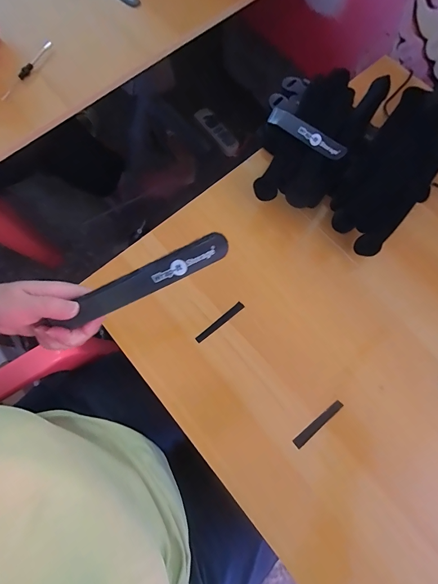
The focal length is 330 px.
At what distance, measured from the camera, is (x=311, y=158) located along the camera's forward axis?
40.4 cm

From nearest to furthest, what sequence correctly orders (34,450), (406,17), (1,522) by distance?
1. (1,522)
2. (34,450)
3. (406,17)

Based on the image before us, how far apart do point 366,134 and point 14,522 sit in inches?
21.21

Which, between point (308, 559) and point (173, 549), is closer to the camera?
point (173, 549)

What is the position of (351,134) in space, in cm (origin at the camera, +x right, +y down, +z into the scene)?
(17.9, -21.3, 43.9)

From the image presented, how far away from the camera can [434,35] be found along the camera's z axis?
0.502m

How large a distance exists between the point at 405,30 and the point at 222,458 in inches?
30.94

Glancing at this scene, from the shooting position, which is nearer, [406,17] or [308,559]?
[308,559]

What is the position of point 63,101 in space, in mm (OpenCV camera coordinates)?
(-216, -265, 452)

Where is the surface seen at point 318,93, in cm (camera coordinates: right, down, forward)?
(13.4, -26.7, 43.8)

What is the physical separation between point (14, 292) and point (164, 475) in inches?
10.72

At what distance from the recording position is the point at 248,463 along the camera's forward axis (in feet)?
1.846

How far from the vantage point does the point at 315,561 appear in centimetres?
45.8

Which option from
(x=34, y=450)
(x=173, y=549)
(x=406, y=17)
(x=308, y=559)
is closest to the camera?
(x=34, y=450)

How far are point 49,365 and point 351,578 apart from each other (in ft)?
1.552

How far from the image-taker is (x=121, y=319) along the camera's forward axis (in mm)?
542

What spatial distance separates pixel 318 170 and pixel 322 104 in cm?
10.5

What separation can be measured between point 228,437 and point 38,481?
41.2 centimetres

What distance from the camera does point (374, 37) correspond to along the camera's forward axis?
579 mm

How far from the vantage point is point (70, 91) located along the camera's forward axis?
0.455 meters

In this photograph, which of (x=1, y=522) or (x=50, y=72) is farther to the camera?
(x=50, y=72)

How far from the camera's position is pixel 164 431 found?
1.540 feet

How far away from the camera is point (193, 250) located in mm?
269
